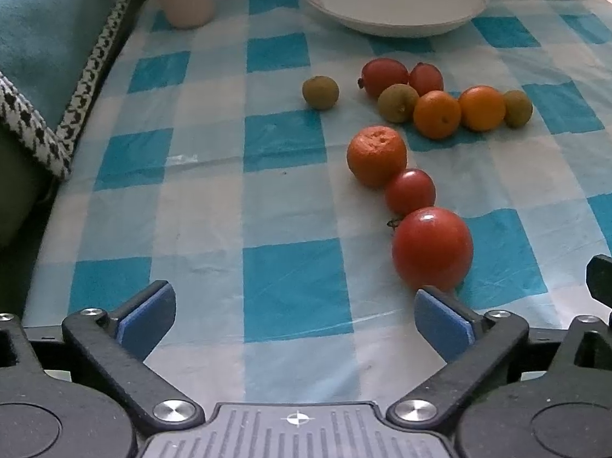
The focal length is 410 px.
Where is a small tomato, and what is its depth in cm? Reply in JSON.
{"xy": [409, 192], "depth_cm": 21.6}
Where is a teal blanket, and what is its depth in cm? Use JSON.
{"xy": [41, 7], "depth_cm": 25.6}
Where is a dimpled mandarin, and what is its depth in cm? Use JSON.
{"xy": [376, 156], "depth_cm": 22.9}
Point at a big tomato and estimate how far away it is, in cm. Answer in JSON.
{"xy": [433, 256], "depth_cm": 18.1}
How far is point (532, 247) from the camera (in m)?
0.205
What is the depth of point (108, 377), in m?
0.068
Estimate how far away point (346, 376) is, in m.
0.181
